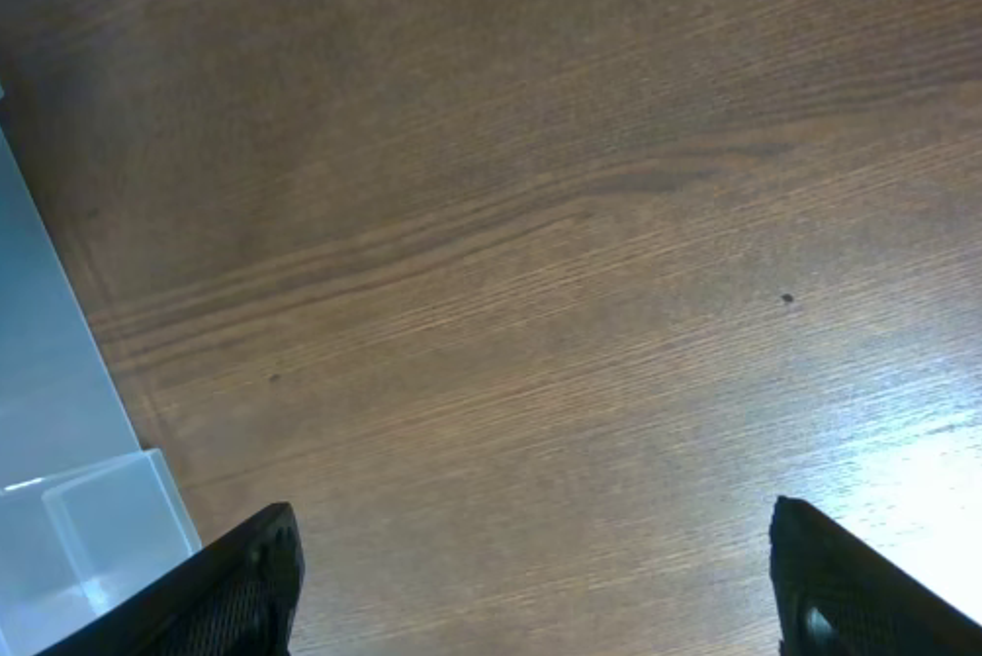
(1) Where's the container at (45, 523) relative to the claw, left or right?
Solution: Left
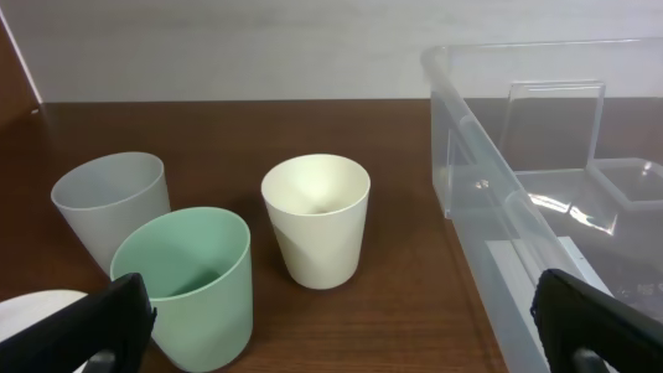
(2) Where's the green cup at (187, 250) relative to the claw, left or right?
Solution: Left
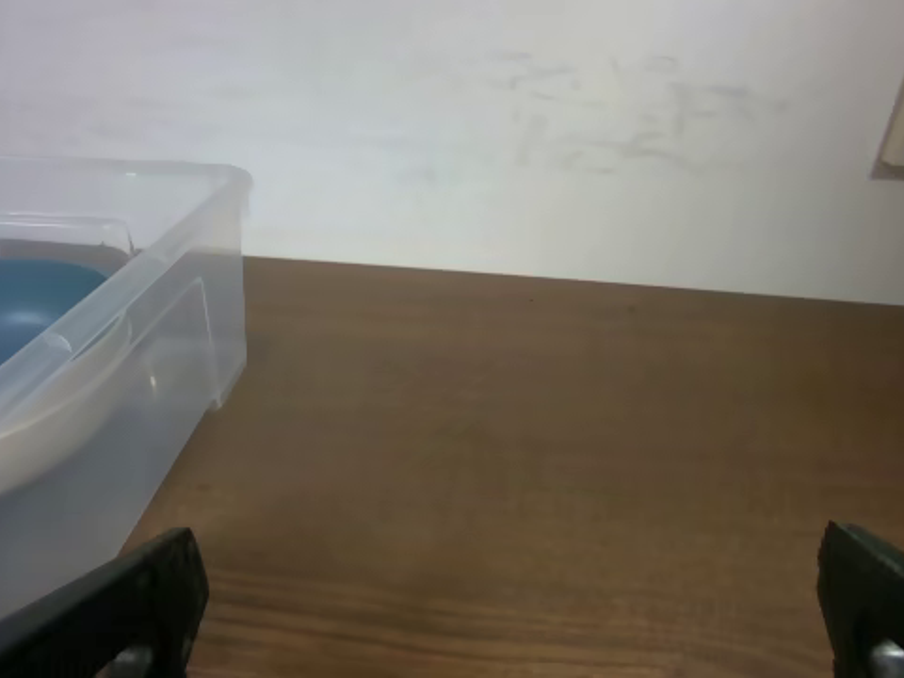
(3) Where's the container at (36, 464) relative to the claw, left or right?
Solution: Left
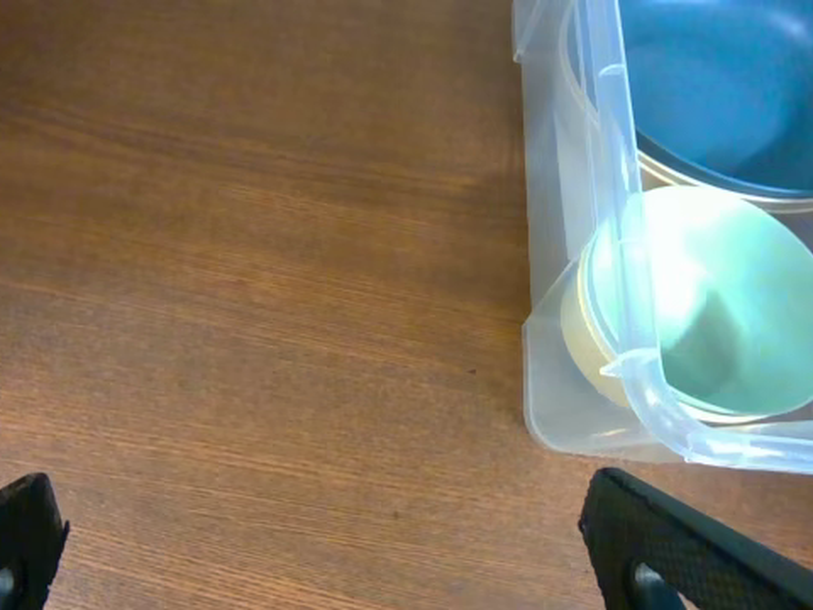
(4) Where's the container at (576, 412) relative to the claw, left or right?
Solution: Right
